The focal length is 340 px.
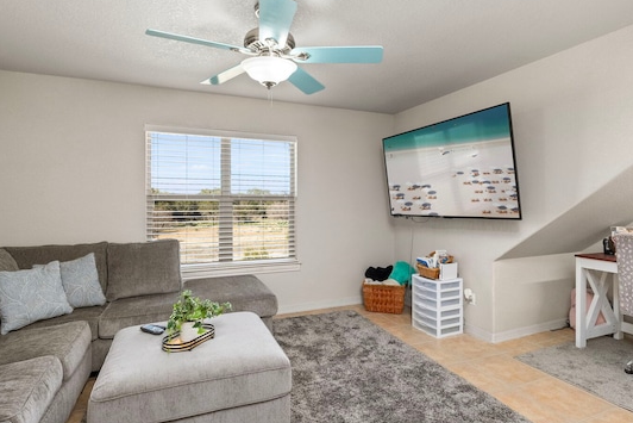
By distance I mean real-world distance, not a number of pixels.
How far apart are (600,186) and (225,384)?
281cm

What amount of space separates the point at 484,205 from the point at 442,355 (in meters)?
1.34

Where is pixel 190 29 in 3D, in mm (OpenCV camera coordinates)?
(-830, -1200, 2278)

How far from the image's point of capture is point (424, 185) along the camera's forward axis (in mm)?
3614

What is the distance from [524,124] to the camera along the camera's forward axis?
2985 millimetres

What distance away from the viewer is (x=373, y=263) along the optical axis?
443 cm

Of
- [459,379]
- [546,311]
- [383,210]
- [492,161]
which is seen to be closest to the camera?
[459,379]

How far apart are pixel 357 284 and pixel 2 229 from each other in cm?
362

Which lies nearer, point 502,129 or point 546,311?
point 502,129

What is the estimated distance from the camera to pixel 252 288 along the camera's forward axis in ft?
10.0

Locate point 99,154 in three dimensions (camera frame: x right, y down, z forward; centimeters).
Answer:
(-207, -54, 325)

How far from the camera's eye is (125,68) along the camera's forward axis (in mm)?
2923

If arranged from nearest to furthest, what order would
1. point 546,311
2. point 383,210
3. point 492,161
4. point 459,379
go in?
point 459,379
point 492,161
point 546,311
point 383,210

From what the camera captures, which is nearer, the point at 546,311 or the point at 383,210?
the point at 546,311

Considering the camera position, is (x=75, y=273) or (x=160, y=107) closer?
(x=75, y=273)

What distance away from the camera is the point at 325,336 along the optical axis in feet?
10.5

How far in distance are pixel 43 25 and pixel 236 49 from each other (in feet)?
4.74

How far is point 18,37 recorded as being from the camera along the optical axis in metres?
2.37

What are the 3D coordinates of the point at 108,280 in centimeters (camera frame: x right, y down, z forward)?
(-176, 59, 287)

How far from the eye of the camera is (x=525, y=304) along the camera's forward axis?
330 cm

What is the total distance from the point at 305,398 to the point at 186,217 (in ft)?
7.23

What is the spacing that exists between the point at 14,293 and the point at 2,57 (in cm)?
188

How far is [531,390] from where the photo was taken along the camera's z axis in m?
2.29
